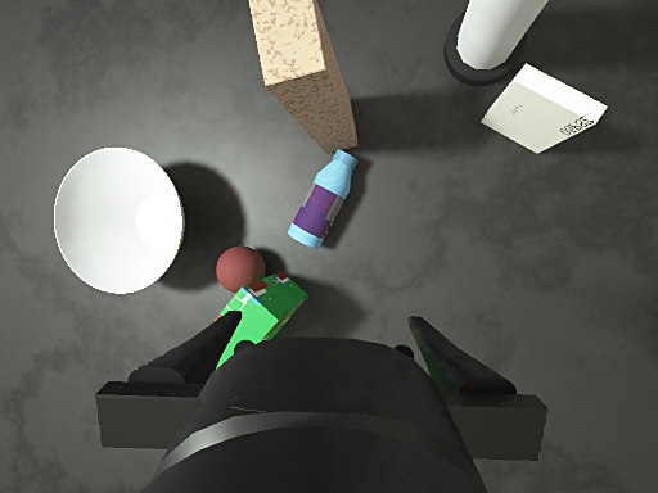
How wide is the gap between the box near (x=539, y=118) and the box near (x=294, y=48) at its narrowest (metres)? 0.15 meters
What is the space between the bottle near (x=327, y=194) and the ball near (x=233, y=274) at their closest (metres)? 0.05 meters
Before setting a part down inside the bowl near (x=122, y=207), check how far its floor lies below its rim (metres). 0.08 meters
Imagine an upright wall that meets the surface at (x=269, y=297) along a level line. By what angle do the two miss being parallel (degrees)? 0 degrees
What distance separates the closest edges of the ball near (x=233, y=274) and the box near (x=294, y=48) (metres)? 0.16 meters
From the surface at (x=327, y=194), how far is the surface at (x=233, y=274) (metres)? 0.15 meters
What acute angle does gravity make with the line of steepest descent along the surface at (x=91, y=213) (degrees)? 33 degrees
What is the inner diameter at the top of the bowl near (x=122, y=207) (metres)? 0.18 meters
